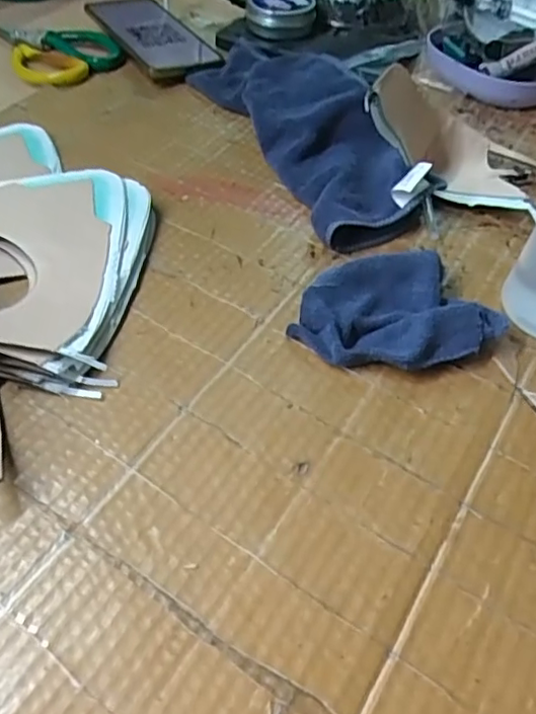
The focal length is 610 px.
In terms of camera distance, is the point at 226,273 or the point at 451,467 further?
the point at 226,273

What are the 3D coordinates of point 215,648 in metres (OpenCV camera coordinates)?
(-0.022, 0.122, 0.253)

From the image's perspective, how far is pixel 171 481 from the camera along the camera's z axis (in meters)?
0.303

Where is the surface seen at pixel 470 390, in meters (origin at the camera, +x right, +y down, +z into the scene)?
(0.115, 0.019, 0.350)

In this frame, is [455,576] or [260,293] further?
[260,293]

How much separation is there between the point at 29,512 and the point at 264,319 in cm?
17.4

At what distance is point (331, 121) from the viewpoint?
0.476 m

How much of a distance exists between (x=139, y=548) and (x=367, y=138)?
351 millimetres

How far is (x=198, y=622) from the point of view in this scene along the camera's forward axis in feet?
0.852

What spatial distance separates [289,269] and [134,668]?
0.258 metres

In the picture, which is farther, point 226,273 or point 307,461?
point 226,273

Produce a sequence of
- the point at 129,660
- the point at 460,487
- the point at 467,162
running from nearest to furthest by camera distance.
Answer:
the point at 129,660 < the point at 460,487 < the point at 467,162

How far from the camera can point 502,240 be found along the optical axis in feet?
1.442

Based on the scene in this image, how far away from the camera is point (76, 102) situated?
1.752 feet

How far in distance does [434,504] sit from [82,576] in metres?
0.170

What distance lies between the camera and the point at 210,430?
32.5cm

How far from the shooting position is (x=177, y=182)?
0.472 meters

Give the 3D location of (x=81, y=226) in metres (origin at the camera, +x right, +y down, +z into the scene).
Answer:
(-0.123, -0.086, 0.404)

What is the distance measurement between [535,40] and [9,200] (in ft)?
1.491

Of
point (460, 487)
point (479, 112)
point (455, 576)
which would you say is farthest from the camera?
point (479, 112)

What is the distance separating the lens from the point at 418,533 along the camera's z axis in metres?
0.290

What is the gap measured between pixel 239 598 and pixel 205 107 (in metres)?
0.434

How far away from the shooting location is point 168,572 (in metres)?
0.273
